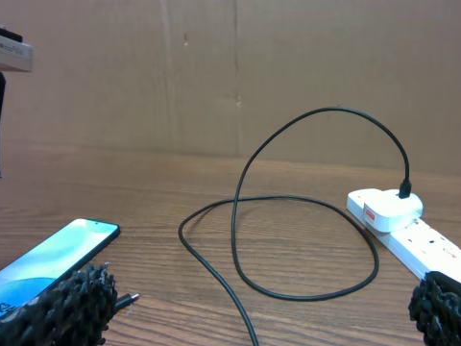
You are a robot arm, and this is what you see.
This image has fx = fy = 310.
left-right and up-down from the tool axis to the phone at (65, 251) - left: 0.248 meters, down: 0.170 meters
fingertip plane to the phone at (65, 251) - 0.224 meters
